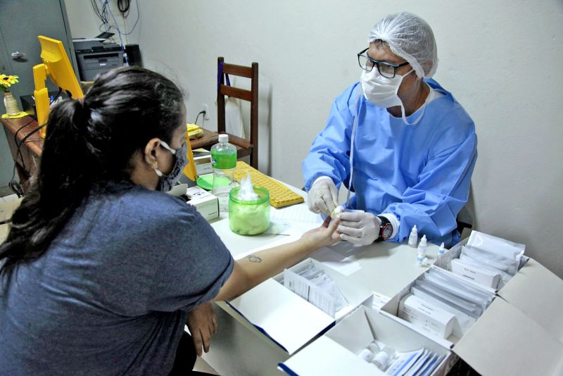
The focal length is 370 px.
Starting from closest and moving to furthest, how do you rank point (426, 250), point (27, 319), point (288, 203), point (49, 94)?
point (27, 319) < point (426, 250) < point (288, 203) < point (49, 94)

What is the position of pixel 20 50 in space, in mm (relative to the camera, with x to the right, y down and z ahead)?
(-2011, -1058, 2828)

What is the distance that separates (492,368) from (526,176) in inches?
46.1

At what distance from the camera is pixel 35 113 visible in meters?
2.37

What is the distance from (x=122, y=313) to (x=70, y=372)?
164mm

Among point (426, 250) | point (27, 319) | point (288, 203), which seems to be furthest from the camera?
point (288, 203)

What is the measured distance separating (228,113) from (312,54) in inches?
35.1

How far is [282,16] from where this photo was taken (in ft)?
7.47

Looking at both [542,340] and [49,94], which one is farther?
[49,94]

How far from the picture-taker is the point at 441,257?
1003 mm

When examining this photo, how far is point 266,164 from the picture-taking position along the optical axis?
283cm

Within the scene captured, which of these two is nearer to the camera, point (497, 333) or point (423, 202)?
point (497, 333)

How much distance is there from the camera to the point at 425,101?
4.39 ft

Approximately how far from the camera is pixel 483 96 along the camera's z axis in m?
1.59

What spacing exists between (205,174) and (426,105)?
925 millimetres

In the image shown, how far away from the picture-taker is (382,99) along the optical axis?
132cm

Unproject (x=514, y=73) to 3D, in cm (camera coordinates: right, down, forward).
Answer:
(94, -46, 149)

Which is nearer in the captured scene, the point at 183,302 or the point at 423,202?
the point at 183,302

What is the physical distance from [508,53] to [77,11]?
162 inches

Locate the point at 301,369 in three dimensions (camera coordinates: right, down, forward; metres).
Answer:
(0.04, 0.33, 0.67)

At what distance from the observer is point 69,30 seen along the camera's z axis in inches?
118

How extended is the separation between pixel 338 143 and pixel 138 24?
2.85 m

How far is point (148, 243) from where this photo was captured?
682 mm
